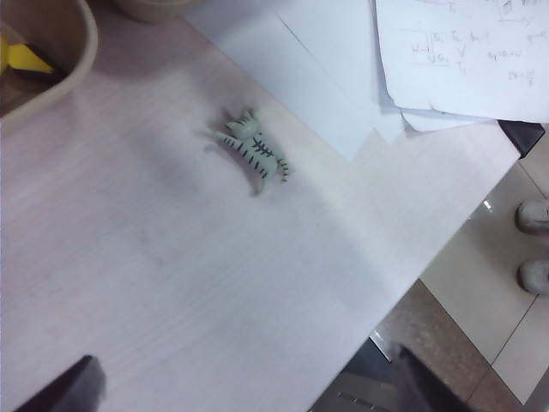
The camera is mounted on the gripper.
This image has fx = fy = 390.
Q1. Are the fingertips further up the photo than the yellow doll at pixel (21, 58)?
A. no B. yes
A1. A. no

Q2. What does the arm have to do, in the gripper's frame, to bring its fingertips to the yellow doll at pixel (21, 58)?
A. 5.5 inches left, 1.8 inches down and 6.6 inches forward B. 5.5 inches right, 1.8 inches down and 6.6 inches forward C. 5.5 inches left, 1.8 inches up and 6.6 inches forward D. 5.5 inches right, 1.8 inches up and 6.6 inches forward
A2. C. 5.5 inches left, 1.8 inches up and 6.6 inches forward

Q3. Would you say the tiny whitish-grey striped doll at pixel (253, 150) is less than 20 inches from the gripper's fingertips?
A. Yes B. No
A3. A. Yes

